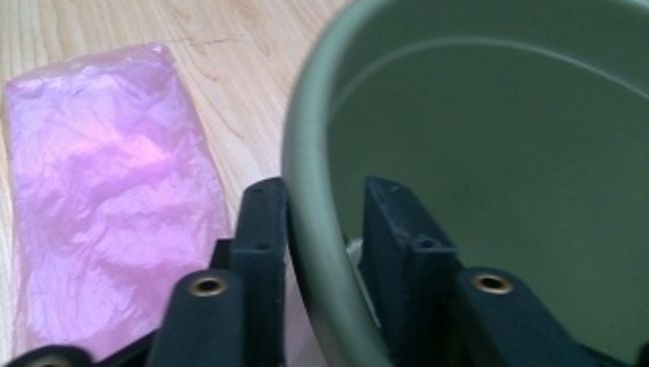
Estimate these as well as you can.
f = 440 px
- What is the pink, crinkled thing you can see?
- It looks like a flat, rectangular package wrapped in thin pink plastic.
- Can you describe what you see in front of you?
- I see a large green container whose rim sits between my dark gripper fingers. To its left is a crinkled pink plastic package, lying on a light surface with a wood-grain look.
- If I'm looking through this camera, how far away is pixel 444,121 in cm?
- 21.9 cm
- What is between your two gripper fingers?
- The rim of the green container.
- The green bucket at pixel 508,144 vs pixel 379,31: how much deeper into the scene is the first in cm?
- 5.3 cm
